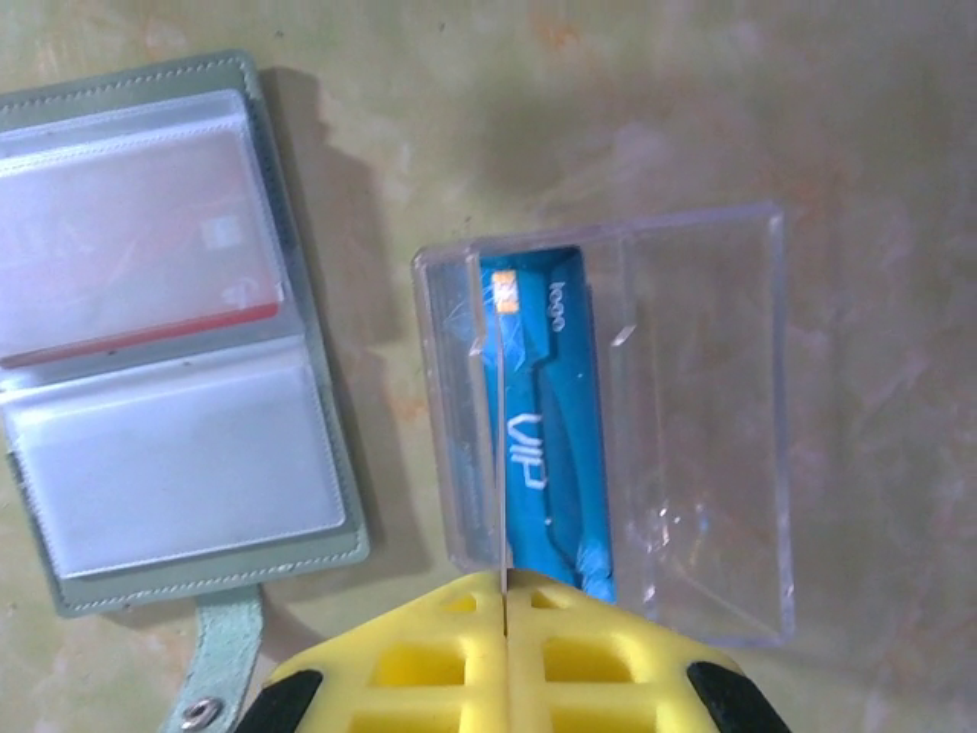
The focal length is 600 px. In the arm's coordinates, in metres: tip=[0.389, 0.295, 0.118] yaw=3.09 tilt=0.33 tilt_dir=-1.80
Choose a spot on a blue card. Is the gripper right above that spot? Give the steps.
Blue card: pixel (542, 435)
Spot straight below the gripper: (482, 446)
Offset right in the picture ≈ 0.015 m
Offset up in the picture ≈ 0.011 m
Picture right, in the arm's axes = (cos(yaw), sin(yaw)) = (cos(3.09), sin(3.09)) = (-0.999, 0.052)
Picture up, in the arm's axes = (-sin(yaw), cos(yaw)) = (-0.052, -0.999)
Move = offset right × picture right + offset up × picture up = 0.015 × (-0.999, 0.052) + 0.011 × (-0.052, -0.999) = (-0.016, -0.010) m
New position = tip + move = (0.389, 0.295) + (-0.016, -0.010) = (0.373, 0.285) m
Distance to move = √((-0.016)² + (-0.010)²) = 0.019 m
Lined up (within 0.02 m)? 0.019 < 0.02, so yes
